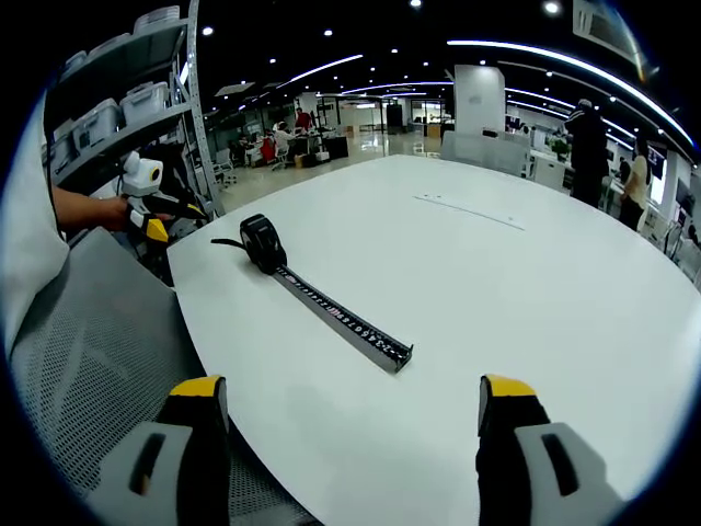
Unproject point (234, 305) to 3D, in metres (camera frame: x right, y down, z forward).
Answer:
(-0.174, 0.048, 0.302)

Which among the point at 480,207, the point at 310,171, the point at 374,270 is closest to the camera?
the point at 374,270

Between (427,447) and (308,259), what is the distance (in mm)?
319

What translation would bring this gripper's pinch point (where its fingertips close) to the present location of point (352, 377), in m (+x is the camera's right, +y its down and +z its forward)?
(-0.007, 0.040, 0.082)

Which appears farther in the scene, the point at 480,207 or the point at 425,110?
the point at 425,110

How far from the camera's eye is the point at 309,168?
4.263 meters

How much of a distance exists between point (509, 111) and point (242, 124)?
717.7 cm

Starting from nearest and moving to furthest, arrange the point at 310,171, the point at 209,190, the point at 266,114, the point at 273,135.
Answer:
the point at 209,190, the point at 310,171, the point at 273,135, the point at 266,114

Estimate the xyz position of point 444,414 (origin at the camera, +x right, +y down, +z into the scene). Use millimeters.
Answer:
(78, 126, 165)

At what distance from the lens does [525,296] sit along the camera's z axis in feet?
0.854

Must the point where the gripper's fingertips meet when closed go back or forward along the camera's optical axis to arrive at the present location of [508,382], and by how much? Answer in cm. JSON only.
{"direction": "back", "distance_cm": 4.3}

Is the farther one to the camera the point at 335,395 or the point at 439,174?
the point at 439,174

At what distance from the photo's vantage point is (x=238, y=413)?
0.175 metres

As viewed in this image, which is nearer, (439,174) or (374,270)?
(374,270)

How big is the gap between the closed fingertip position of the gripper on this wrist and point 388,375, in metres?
0.093

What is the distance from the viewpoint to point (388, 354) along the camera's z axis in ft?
0.685

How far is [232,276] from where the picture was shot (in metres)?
0.359

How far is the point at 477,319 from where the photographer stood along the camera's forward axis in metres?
0.245

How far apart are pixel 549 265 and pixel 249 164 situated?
6207 millimetres

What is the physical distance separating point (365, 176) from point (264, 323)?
2.153ft

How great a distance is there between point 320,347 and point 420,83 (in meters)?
7.143

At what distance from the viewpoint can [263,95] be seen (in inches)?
179.28

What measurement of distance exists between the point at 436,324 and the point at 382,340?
0.228 ft

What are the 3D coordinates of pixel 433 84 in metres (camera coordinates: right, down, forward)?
(2.162, -5.161, 4.571)

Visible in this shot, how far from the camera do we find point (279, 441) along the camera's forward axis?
156 mm

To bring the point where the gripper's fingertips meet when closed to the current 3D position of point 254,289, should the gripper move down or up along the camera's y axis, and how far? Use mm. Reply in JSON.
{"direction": "up", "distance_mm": 35}

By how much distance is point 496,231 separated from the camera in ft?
1.326
